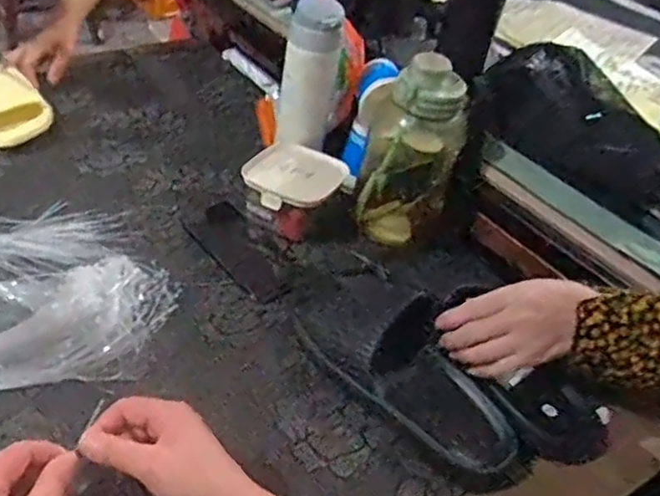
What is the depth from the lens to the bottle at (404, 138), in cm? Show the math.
Opposite edges: (441, 54), (377, 244)
Physical span across the line of sight ≈ 23.4 cm
Span in the image = √((441 − 377)² + (244 − 54)²) = 200 px
Focal length ≈ 670 px
Distance from the camera = focal length × physical span ÷ span in the image = 670 × 23.4 ÷ 200 = 78.4 cm
